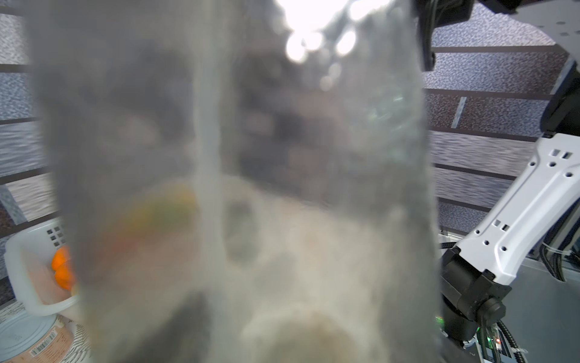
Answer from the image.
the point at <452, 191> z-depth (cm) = 57.6
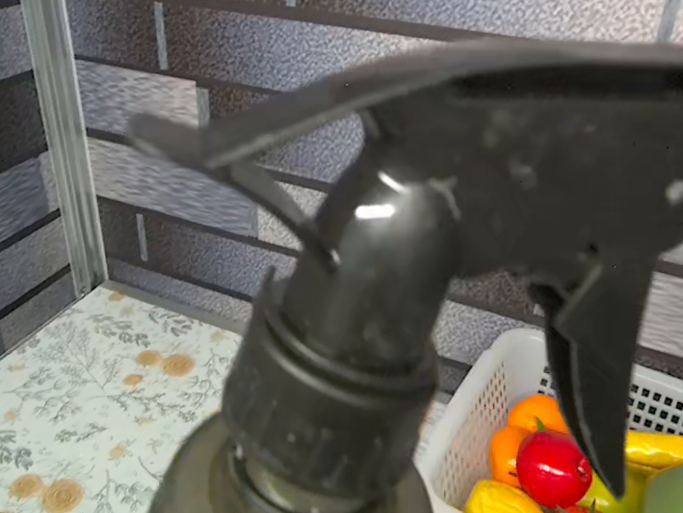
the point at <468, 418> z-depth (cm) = 61.3
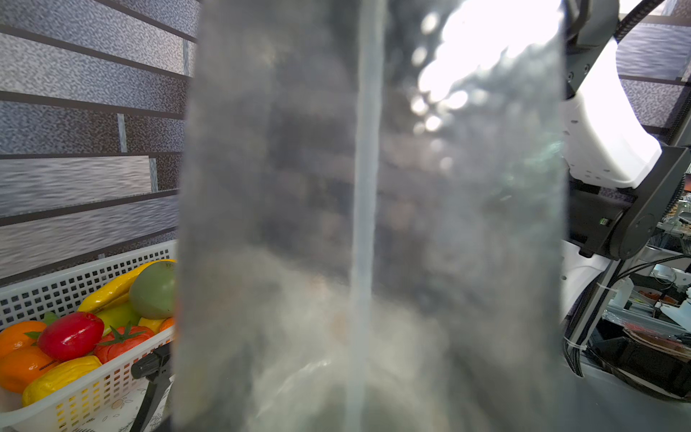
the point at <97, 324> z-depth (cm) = 36.8
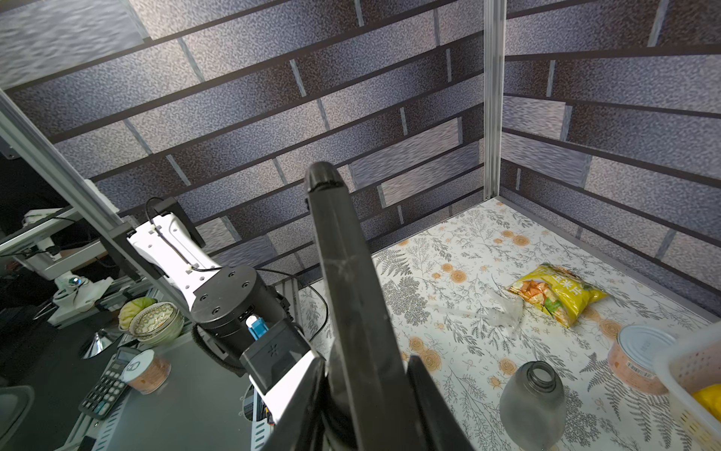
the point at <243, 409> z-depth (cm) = 53.7
